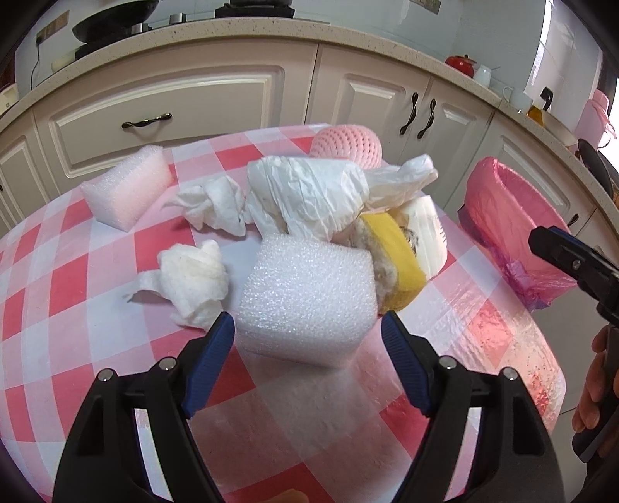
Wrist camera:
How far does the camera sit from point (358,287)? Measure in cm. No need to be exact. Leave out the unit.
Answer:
12
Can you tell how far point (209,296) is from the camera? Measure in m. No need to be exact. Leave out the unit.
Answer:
0.13
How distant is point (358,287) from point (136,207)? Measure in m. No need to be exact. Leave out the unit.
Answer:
0.21
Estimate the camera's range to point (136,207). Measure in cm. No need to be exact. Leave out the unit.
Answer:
19
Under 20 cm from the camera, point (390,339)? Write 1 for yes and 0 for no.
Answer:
1
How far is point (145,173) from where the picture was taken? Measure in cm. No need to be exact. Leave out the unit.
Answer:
18
